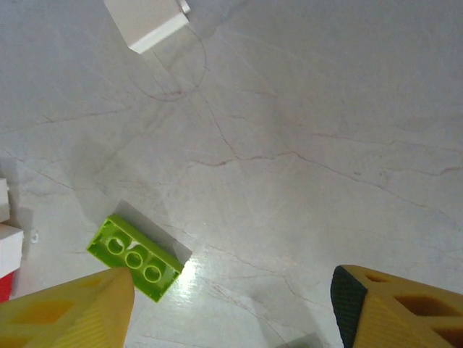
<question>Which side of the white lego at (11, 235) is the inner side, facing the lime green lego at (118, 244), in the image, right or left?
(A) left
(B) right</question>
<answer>B</answer>
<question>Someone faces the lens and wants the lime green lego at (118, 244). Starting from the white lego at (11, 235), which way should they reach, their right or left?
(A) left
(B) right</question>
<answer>A</answer>
